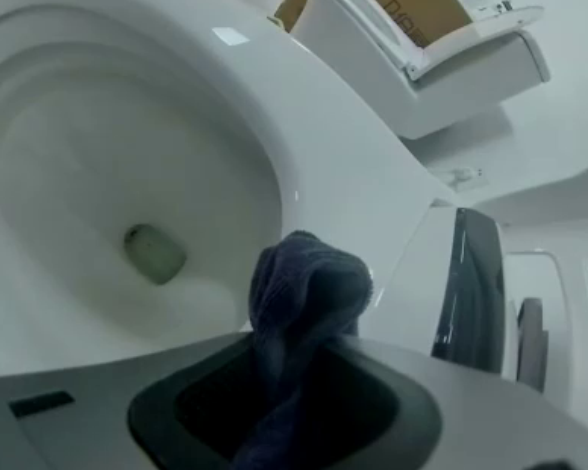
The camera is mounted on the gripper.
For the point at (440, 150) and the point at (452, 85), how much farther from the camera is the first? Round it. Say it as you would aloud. Eighteen centimetres
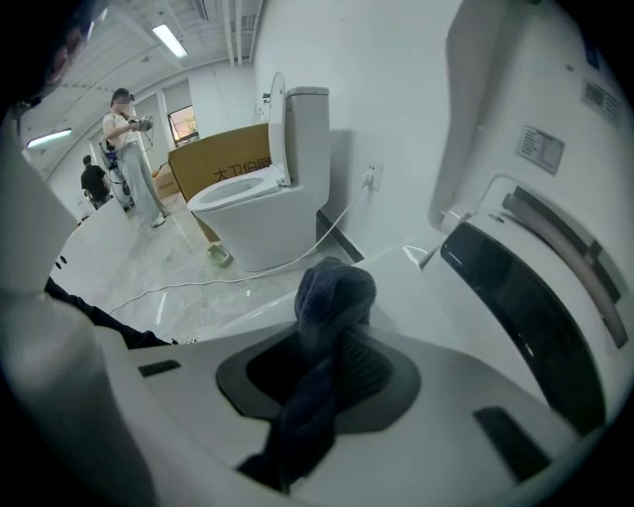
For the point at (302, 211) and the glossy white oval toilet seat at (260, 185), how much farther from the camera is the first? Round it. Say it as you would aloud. Eight centimetres
